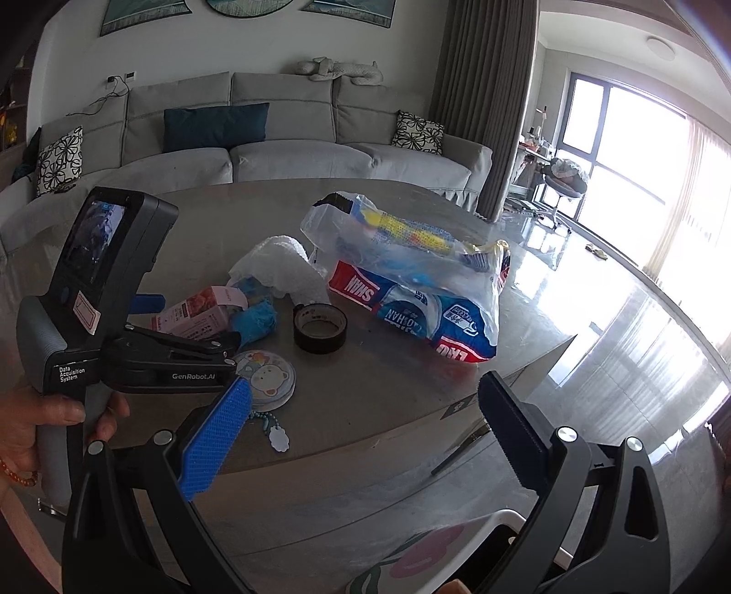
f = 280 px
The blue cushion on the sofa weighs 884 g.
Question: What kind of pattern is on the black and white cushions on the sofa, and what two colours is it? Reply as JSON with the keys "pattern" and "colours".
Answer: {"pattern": "abstract lines", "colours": ["black", "white"]}

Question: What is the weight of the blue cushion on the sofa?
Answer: The blue cushion on the sofa weighs 884 g.

Question: Could you estimate how far the point near x=283, y=265 is from the camera (centimeters)?
Answer: About 27.7 cm

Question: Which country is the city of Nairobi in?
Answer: Nairobi is in Kenya.

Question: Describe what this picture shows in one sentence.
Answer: A hand holds a black gripper device with a small screen over a table holding a plastic package, a roll of tape and other small items, in a living room with a sofa and a large window.

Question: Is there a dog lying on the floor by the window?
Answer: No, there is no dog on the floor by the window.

Question: How far apart, point to point, are the wrapper near x=256, y=320 and the point at x=168, y=396 (centimeters)?
Answer: About 10.5 cm

Question: Estimate the distance that separates the point near x=197, y=313 and the grey sofa near x=274, y=151. In centimeters, please.
Answer: About 128.0 cm

